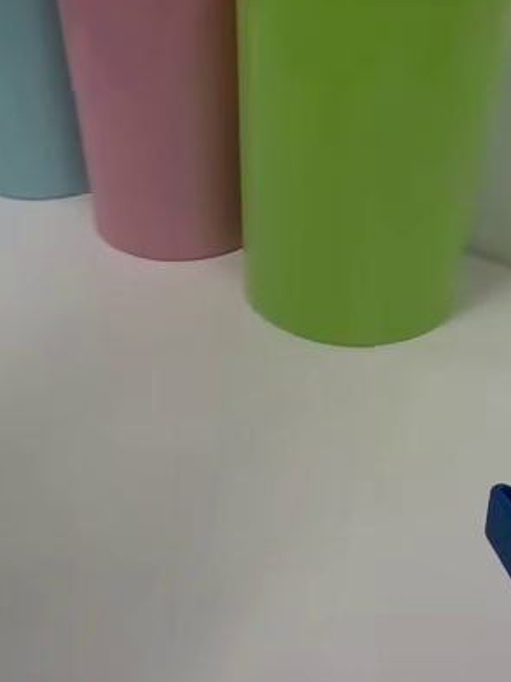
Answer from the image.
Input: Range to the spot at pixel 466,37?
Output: 33.8 cm
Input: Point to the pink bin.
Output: 157,79
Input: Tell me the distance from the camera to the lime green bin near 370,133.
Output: 36.2 cm
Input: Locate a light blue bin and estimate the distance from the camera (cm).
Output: 6,42, 52.7 cm
